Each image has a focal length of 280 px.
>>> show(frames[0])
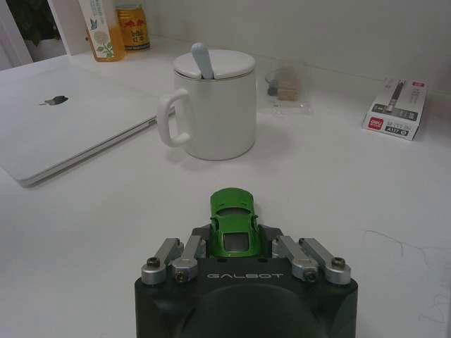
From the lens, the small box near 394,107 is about 35.0 cm away.
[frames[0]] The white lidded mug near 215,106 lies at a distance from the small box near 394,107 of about 24.3 cm.
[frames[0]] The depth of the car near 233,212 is 21.7 cm.
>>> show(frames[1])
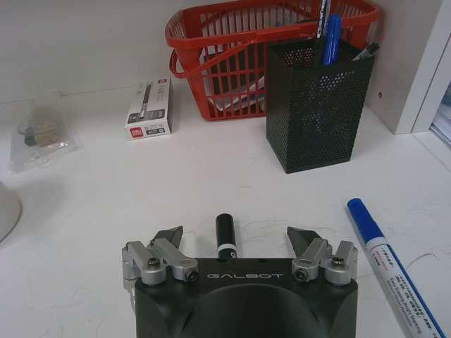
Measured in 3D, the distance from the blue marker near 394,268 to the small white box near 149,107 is 34.2 cm.
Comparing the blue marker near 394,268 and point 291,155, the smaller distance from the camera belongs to the blue marker near 394,268.
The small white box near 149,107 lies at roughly 39.3 cm from the camera.
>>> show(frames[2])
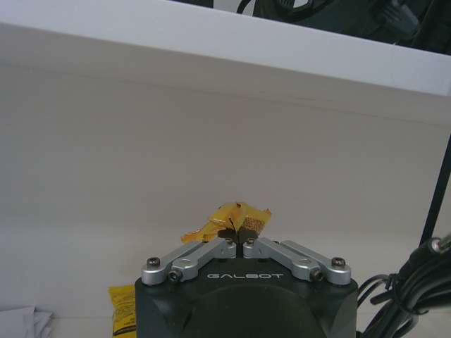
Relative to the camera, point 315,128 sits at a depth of 40.6 cm.
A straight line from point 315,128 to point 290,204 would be 11.9 cm long.
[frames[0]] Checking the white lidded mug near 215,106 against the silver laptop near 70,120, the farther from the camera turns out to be the silver laptop.
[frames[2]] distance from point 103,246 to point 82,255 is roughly 3.3 cm
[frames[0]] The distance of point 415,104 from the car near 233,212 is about 30.5 cm.
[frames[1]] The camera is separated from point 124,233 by 25.6 cm.
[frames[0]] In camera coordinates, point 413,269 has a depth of 20.2 cm.
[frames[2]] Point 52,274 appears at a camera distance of 38.5 cm.
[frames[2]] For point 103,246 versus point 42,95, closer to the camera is point 42,95.
